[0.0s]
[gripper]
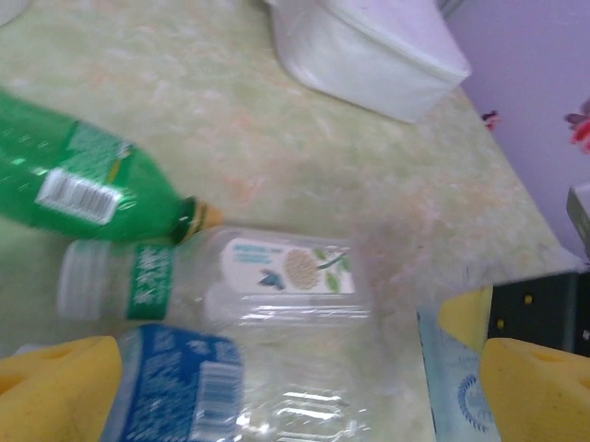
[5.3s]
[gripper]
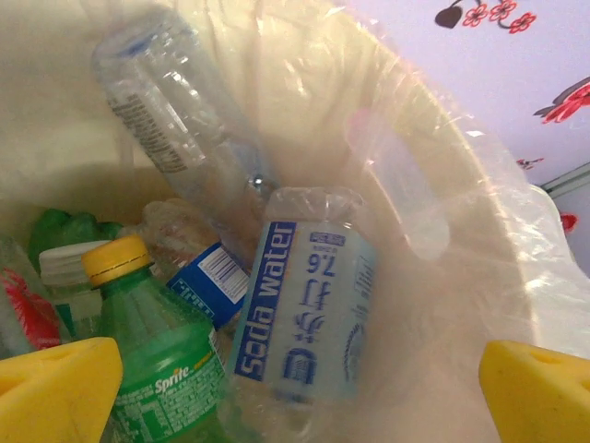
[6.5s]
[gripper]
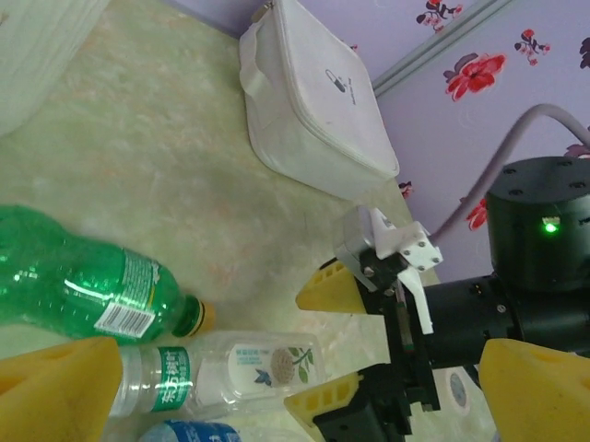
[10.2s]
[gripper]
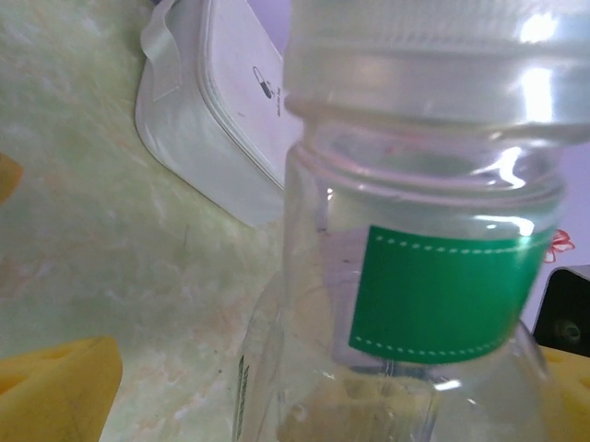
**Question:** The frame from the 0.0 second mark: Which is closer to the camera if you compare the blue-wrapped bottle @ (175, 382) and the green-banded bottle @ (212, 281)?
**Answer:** the blue-wrapped bottle

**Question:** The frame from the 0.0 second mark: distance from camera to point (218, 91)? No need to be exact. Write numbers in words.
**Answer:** three hundred twenty-eight millimetres

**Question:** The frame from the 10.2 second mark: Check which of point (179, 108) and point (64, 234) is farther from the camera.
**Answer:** point (179, 108)

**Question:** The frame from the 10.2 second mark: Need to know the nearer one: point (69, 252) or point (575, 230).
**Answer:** point (69, 252)

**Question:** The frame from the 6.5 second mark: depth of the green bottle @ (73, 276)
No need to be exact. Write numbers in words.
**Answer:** one hundred ninety-four millimetres

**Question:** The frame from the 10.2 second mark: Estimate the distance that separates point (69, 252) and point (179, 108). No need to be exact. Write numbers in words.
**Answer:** one hundred fifty-two millimetres

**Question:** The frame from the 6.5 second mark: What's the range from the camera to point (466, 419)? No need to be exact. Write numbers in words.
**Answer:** five hundred sixty-one millimetres

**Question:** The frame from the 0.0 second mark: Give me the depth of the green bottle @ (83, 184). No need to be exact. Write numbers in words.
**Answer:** one hundred sixty-nine millimetres

